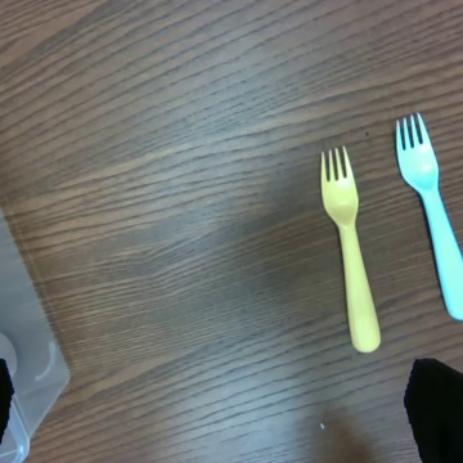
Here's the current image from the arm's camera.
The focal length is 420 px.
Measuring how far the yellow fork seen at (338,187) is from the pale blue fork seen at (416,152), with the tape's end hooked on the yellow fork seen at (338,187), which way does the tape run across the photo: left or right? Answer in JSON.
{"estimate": "right"}
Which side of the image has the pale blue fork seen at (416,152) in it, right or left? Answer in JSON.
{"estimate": "right"}
